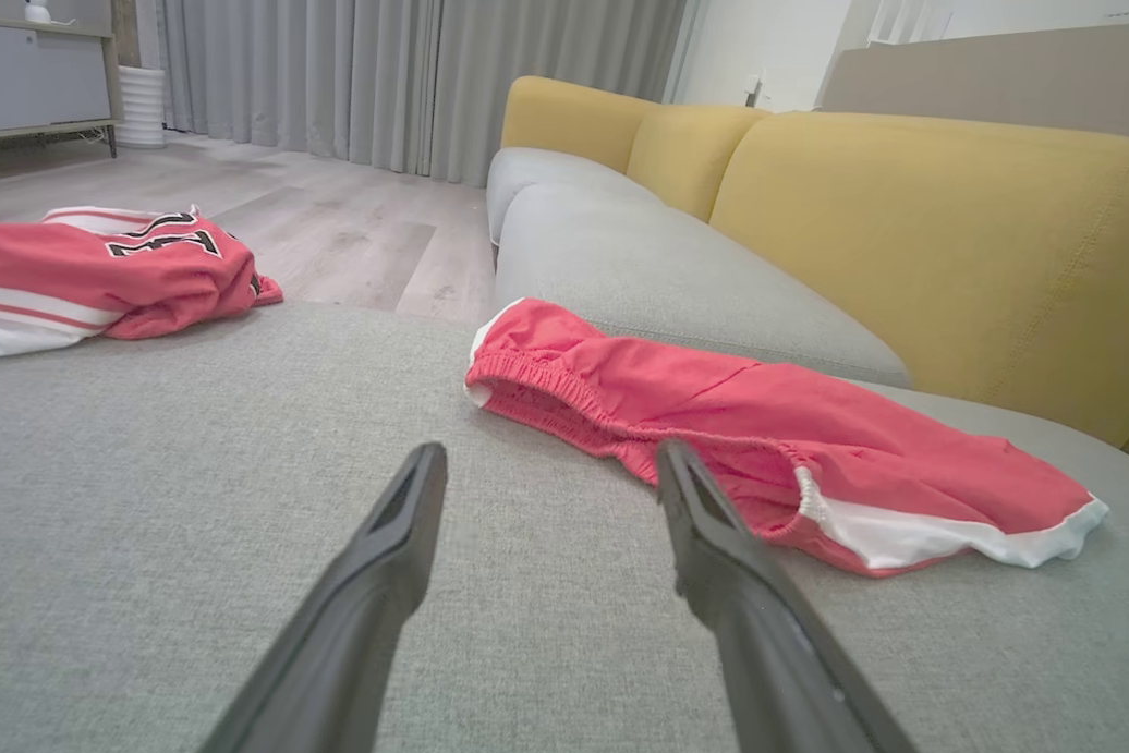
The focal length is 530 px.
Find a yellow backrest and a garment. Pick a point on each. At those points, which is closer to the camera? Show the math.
Yellow backrest: pixel (1030, 249), depth ~ 65.6 cm
Garment: pixel (860, 483), depth ~ 25.7 cm
Comparison: 25.7 < 65.6
Closer: garment
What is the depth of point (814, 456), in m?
0.249
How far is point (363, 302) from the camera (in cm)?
141.3
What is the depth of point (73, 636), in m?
0.161
